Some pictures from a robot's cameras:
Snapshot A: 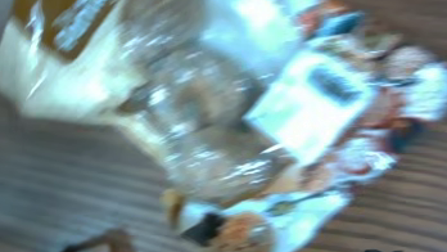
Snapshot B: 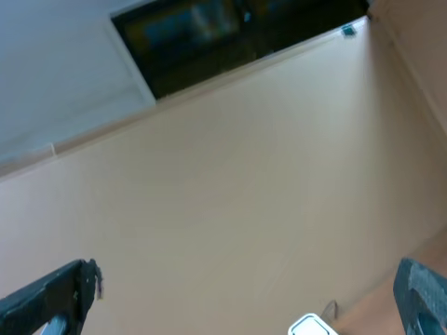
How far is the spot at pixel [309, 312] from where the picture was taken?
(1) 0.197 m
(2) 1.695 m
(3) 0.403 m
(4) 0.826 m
(4)

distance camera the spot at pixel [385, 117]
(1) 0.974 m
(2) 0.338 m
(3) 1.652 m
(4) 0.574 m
(1)

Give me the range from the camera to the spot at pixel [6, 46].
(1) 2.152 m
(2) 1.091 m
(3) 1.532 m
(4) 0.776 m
(1)

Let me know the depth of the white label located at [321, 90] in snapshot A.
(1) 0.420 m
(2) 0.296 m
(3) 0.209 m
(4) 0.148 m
(3)

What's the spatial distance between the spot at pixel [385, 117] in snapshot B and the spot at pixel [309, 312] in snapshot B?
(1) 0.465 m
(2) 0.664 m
(2)

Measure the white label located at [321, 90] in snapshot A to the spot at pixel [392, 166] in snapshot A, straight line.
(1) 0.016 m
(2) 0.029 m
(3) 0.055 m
(3)

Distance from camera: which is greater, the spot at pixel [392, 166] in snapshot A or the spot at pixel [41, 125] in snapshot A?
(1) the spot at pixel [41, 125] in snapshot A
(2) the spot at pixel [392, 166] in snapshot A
(1)

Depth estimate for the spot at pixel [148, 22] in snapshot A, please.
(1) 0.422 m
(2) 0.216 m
(2)

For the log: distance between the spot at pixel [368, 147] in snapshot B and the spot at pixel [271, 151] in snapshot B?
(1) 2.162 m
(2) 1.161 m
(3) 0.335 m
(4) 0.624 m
(3)

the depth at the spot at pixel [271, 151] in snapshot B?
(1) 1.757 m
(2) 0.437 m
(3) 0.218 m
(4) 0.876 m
(4)

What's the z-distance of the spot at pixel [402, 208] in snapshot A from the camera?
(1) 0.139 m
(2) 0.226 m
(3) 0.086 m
(2)

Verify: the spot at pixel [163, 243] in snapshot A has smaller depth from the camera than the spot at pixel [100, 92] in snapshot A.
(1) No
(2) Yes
(1)

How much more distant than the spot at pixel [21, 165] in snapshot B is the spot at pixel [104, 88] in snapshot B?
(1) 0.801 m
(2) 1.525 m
(2)

